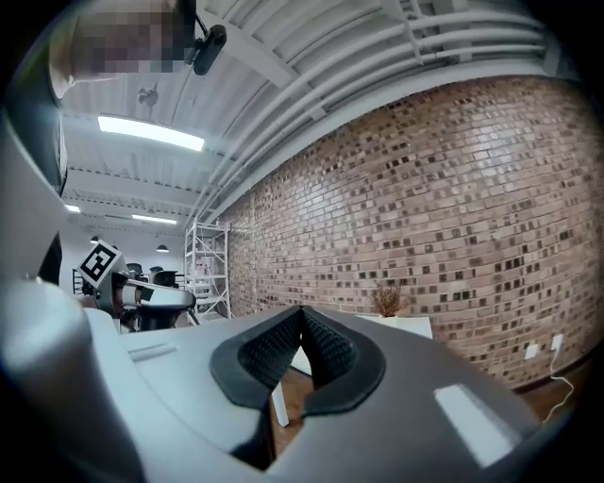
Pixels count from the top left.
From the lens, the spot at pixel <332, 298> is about 106 centimeters away.
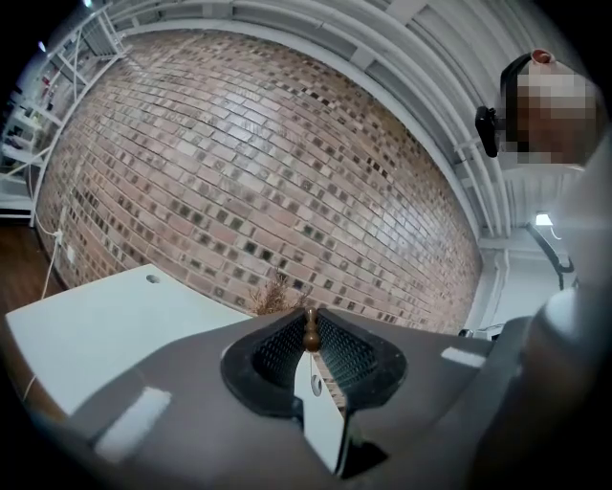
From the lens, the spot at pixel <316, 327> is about 10 centimeters away.
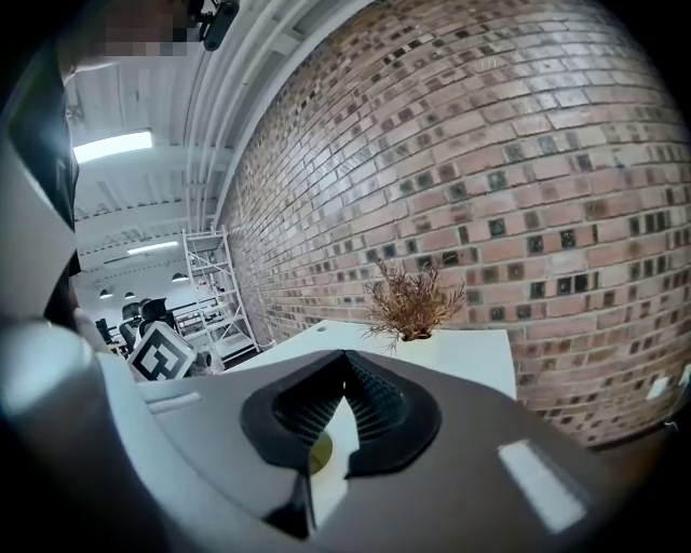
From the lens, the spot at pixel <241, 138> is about 126 centimeters away.
